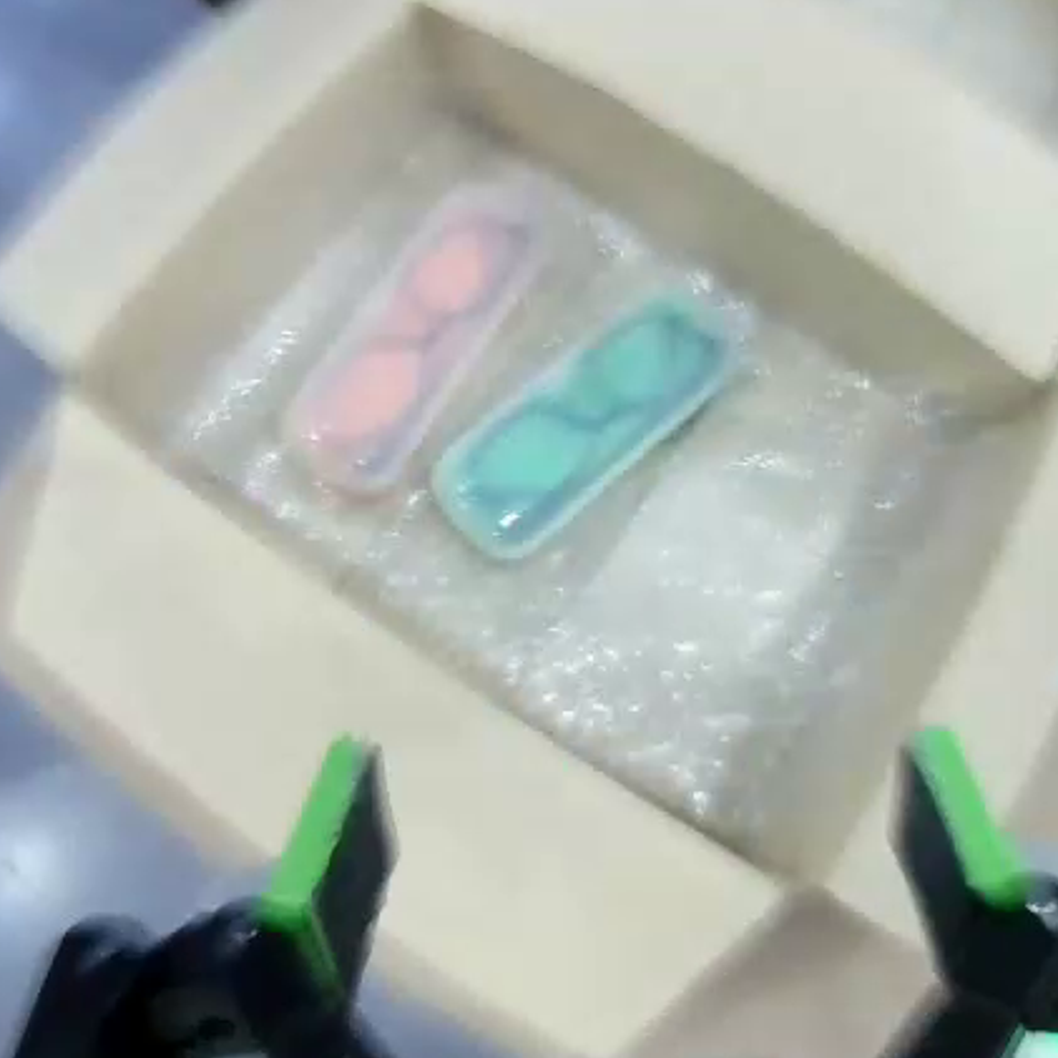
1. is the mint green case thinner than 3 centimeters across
no
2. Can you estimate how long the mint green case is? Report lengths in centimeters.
17.1 centimeters
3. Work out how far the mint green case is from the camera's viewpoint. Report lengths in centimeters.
44.4 centimeters
